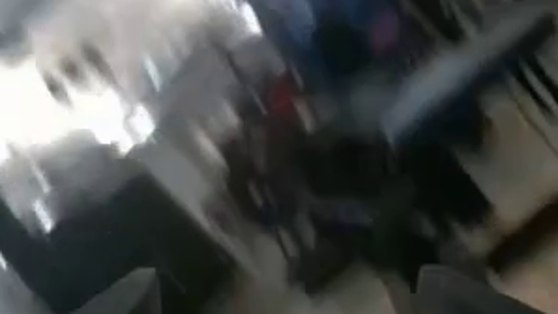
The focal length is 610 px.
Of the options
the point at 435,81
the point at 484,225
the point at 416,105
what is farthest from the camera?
the point at 435,81

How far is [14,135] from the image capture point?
13.789ft

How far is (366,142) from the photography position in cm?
60.7

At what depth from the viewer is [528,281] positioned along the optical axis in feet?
2.249

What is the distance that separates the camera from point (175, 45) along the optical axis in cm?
436.0

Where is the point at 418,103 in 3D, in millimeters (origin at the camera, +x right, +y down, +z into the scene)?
(276, -105, 1249)

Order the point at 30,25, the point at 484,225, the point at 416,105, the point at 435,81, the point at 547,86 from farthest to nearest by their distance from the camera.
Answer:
1. the point at 30,25
2. the point at 547,86
3. the point at 435,81
4. the point at 416,105
5. the point at 484,225

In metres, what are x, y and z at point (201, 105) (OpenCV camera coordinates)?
(-0.569, -0.370, 4.405)

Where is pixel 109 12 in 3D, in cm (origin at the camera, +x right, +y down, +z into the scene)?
(-120.5, -102.6, 427.9)

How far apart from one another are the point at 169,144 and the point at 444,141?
133.95 inches

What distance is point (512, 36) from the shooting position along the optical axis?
123.0cm

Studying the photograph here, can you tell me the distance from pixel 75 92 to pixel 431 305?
448.1 cm

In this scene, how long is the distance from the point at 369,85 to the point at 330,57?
101 mm

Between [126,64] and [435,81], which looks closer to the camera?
[435,81]

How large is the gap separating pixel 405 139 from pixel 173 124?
3.404 m

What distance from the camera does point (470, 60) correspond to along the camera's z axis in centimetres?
126.3

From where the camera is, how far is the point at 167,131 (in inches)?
172.94

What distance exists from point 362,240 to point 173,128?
12.816ft

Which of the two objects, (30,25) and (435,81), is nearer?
(435,81)

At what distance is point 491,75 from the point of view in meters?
1.216

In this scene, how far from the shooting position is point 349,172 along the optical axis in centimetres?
61.1

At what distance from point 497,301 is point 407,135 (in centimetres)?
108.7

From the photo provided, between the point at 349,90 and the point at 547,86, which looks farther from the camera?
the point at 547,86
